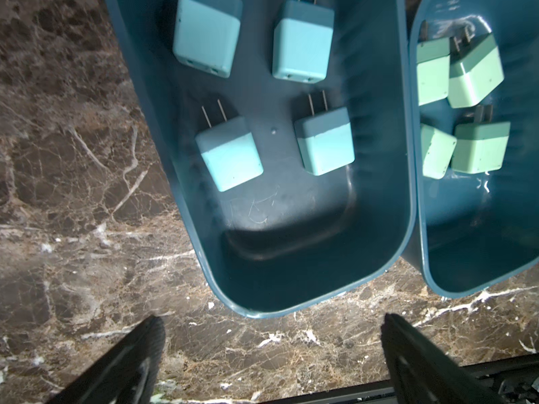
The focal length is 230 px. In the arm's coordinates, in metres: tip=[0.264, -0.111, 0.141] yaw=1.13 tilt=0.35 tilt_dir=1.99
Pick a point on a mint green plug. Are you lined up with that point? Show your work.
Mint green plug: pixel (433, 51)
Where the gripper would land: (239, 225)
Offset right in the picture ≈ 0.161 m
Offset up in the picture ≈ 0.141 m
Picture right, in the arm's axes = (cos(yaw), sin(yaw)) = (cos(1.13), sin(1.13)) = (0.427, 0.904)
Picture up, in the arm's axes = (-sin(yaw), cos(yaw)) = (-0.904, 0.427)
Move = offset right · picture right + offset up · picture up = 0.161 · (0.427, 0.904) + 0.141 · (-0.904, 0.427) = (-0.059, 0.206) m
New position = tip + move = (0.264, -0.111) + (-0.059, 0.206) = (0.205, 0.095) m
Distance to move = √((-0.059)² + 0.206²) = 0.214 m
Lined up (within 0.02 m)? 0.214 ≥ 0.02, so no
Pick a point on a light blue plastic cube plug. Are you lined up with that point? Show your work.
Light blue plastic cube plug: pixel (208, 20)
Where the gripper would land: (239, 225)
Offset right in the picture ≈ -0.020 m
Offset up in the picture ≈ 0.145 m
Picture right, in the arm's axes = (cos(yaw), sin(yaw)) = (cos(1.13), sin(1.13)) = (0.427, 0.904)
Picture up, in the arm's axes = (-sin(yaw), cos(yaw)) = (-0.904, 0.427)
Move = offset right · picture right + offset up · picture up = -0.020 · (0.427, 0.904) + 0.145 · (-0.904, 0.427) = (-0.140, 0.044) m
New position = tip + move = (0.264, -0.111) + (-0.140, 0.044) = (0.124, -0.067) m
Distance to move = √((-0.140)² + 0.044²) = 0.147 m
Lined up (within 0.02 m)? 0.147 ≥ 0.02, so no
